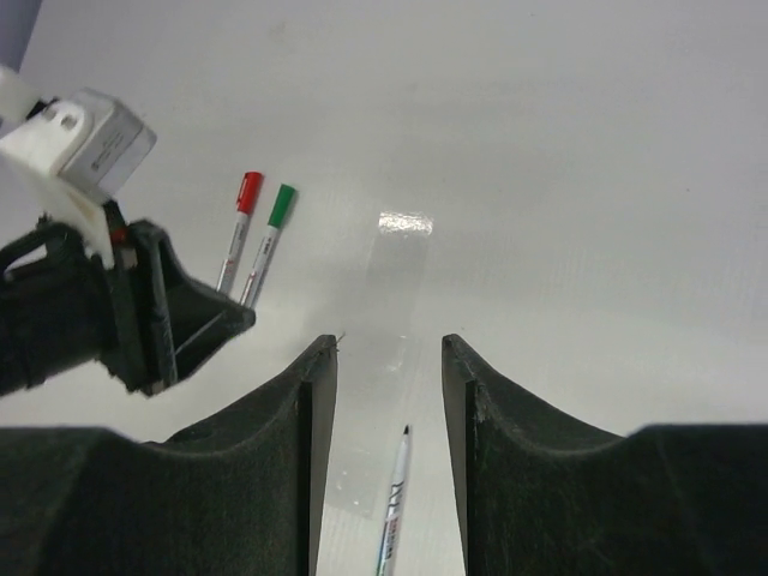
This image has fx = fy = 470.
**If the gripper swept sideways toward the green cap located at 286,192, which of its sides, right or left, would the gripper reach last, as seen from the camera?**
left

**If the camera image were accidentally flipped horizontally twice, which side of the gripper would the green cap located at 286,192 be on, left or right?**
left

